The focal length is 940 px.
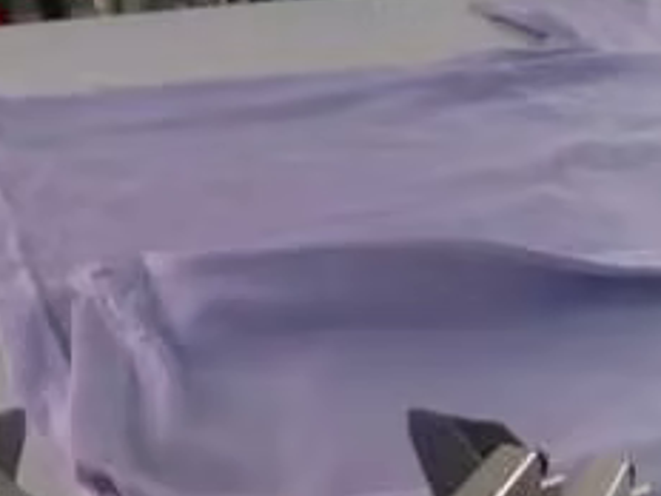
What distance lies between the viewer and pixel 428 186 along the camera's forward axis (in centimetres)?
41.0

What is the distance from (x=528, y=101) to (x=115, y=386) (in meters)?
0.297

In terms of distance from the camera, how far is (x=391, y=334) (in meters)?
0.320

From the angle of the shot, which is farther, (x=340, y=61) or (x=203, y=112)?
(x=340, y=61)

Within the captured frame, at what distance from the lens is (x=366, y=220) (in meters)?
0.378

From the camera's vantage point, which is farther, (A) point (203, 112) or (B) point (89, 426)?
(A) point (203, 112)

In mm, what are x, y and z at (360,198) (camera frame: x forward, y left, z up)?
(393, -10, 21)

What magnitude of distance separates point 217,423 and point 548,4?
43.2 cm

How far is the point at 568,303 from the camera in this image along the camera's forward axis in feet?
1.127

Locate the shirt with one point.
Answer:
[531,235]

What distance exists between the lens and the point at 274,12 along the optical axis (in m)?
0.562

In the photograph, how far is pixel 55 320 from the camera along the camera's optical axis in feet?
0.994

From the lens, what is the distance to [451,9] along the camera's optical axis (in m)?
0.598

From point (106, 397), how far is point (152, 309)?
41 mm

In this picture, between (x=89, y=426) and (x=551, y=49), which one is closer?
(x=89, y=426)

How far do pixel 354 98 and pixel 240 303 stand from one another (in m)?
0.189

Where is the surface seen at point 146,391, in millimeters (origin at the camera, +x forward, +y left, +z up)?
(273, 54, -42)

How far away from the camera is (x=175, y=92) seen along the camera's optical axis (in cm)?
44.5
